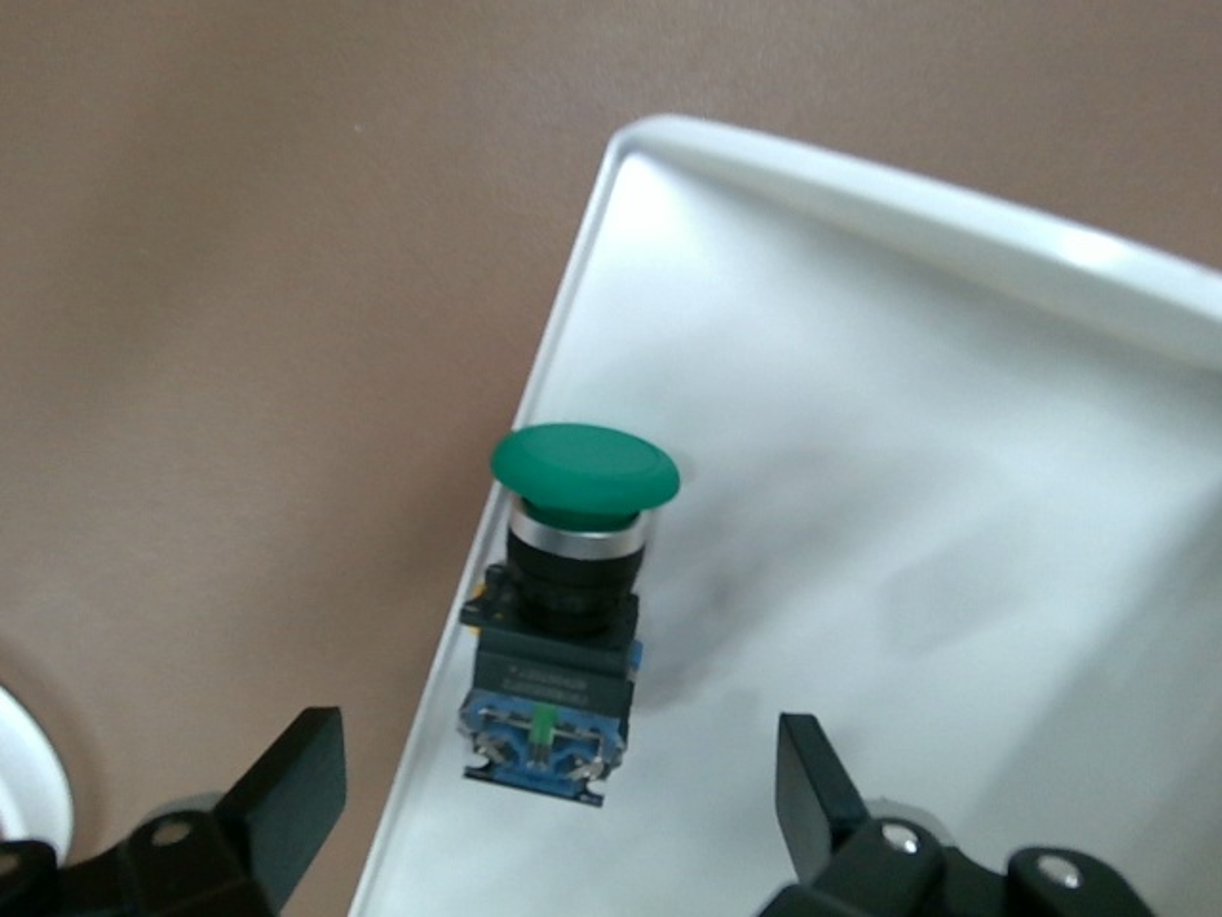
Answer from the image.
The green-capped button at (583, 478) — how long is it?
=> approx. 1.5 inches
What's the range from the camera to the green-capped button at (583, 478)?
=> approx. 5.6 inches
